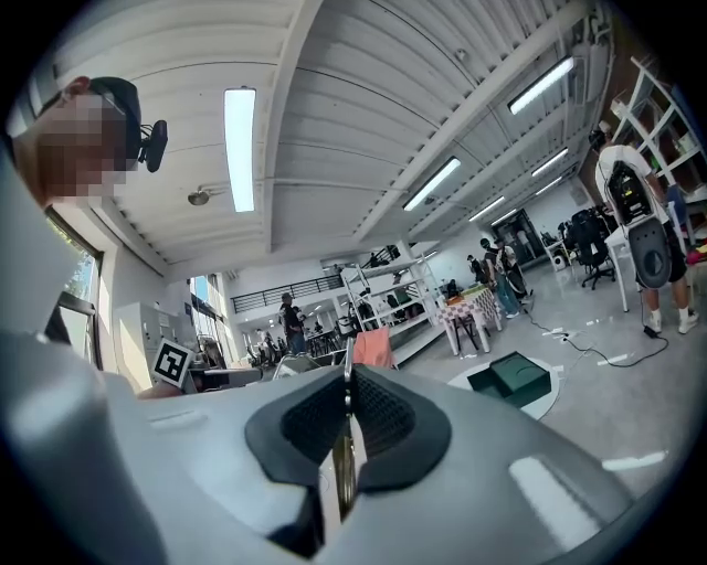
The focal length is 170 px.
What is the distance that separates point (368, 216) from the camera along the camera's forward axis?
316.7 centimetres

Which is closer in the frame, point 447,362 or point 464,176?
point 447,362

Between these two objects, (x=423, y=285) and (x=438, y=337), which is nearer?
(x=438, y=337)

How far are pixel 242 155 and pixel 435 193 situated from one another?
3496mm

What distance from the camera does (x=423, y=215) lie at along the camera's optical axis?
13.000 feet

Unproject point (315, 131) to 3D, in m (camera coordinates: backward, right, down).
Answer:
(-1.289, -0.381, -1.486)

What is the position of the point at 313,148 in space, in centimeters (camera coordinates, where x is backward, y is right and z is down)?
(-146.5, -43.4, -142.8)

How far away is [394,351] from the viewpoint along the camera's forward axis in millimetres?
3248

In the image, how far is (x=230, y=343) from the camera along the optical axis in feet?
18.36

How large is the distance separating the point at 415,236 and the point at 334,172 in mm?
3517

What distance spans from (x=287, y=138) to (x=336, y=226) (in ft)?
6.48

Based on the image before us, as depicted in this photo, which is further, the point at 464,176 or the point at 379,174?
the point at 464,176

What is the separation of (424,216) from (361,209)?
6.852 feet

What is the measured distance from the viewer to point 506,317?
2.48m

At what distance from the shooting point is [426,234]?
489.1 centimetres

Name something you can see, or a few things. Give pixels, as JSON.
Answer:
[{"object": "box", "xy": [509, 377]}]

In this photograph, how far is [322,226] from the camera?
2996 mm

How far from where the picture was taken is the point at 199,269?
2116 millimetres
